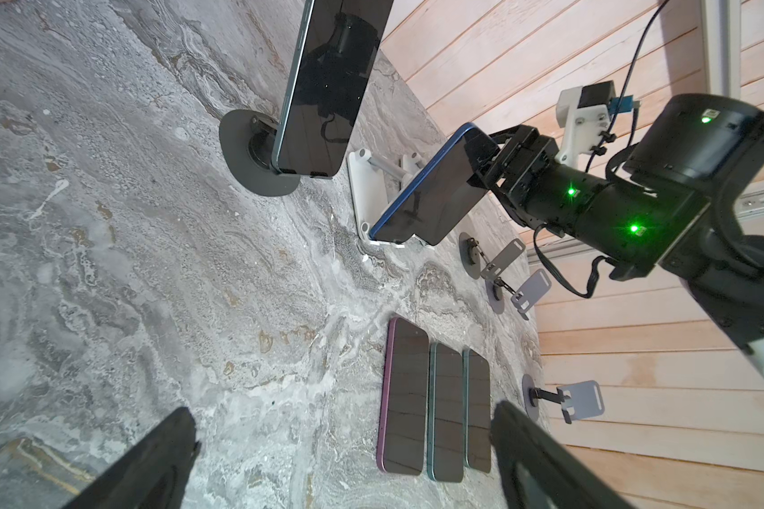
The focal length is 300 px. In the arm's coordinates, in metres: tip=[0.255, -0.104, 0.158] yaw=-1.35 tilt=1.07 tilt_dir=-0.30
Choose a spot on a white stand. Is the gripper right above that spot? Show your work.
White stand: at (367, 166)
Spot straight below the gripper: (181, 405)
Error right in the picture ~ 0.173 m
Error up in the picture ~ 0.254 m
Picture right, in the arm's axes = (cos(yaw), sin(yaw)) = (cos(-1.35), sin(-1.35)) = (0.219, -0.976)
Picture up, in the arm's axes = (-sin(yaw), cos(yaw)) = (0.976, 0.219)
Move = error right * picture right + error up * picture up = 0.173 * (0.219, -0.976) + 0.254 * (0.976, 0.219) = (0.286, -0.113) m
Target = tip + move = (0.255, -0.104) + (0.286, -0.113) = (0.541, -0.217) m
Length of the move = sqrt(0.286**2 + (-0.113)**2) = 0.308 m
Lined up (within 0.02 m)? 0.308 >= 0.02, so no
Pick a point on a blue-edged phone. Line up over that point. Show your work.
Blue-edged phone: at (445, 190)
Spot straight below the gripper: (181, 405)
Error right in the picture ~ 0.203 m
Error up in the picture ~ 0.192 m
Picture right, in the arm's axes = (cos(yaw), sin(yaw)) = (cos(-1.35), sin(-1.35)) = (0.219, -0.976)
Picture up, in the arm's axes = (-sin(yaw), cos(yaw)) = (0.976, 0.219)
Move = error right * picture right + error up * picture up = 0.203 * (0.219, -0.976) + 0.192 * (0.976, 0.219) = (0.232, -0.156) m
Target = tip + move = (0.255, -0.104) + (0.232, -0.156) = (0.487, -0.260) m
Length of the move = sqrt(0.232**2 + (-0.156)**2) = 0.280 m
Lined up to begin with (within 0.02 m)? 0.280 >= 0.02, so no
